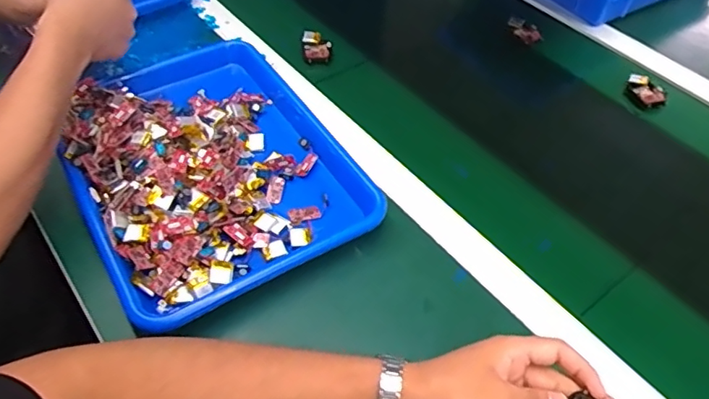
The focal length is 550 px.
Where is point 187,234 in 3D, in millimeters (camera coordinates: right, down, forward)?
(-151, 32, 502)

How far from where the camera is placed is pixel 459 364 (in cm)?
39.2

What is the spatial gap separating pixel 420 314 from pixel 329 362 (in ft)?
0.399

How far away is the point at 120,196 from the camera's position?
515mm

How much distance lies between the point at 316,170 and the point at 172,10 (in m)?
0.367

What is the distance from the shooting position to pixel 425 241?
20.97 inches

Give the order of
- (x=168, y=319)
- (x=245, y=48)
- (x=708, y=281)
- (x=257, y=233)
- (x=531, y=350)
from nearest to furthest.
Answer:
(x=531, y=350) → (x=168, y=319) → (x=257, y=233) → (x=245, y=48) → (x=708, y=281)

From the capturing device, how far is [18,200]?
17.53 inches

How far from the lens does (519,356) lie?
1.301 ft

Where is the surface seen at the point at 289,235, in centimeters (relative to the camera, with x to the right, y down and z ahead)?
(-6.1, 3.3, 51.8)

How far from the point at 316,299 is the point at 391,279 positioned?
73 mm

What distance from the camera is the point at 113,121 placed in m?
0.560

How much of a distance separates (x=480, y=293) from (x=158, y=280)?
282 millimetres

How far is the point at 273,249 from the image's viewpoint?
1.687ft

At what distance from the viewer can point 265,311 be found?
47.2 cm

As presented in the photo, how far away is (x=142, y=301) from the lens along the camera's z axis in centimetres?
46.4

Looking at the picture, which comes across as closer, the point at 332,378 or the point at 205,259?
the point at 332,378

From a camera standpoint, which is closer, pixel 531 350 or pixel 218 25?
pixel 531 350

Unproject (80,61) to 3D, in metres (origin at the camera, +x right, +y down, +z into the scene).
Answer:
(-0.258, -0.130, 0.523)

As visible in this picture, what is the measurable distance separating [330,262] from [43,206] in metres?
0.286

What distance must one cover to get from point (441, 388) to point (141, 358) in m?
0.205

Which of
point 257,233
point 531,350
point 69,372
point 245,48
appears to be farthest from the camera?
point 245,48
